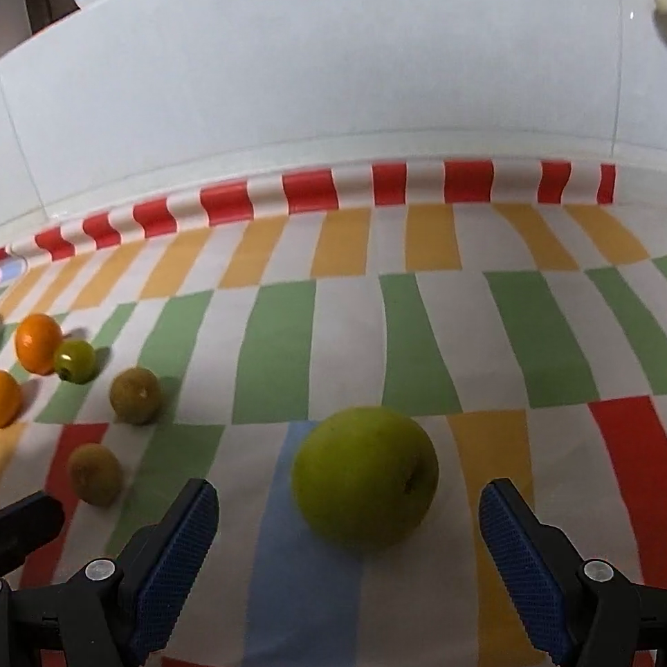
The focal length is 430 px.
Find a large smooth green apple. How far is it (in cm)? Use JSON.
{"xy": [367, 466], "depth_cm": 12.1}
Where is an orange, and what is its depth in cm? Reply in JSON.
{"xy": [37, 335], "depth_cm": 22.3}
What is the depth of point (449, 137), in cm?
32.2
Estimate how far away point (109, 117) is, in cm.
30.2
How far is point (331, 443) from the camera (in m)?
0.129
